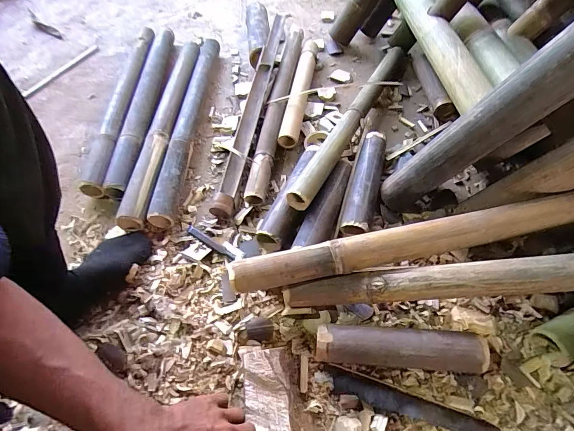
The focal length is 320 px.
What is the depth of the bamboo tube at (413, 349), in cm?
52.3
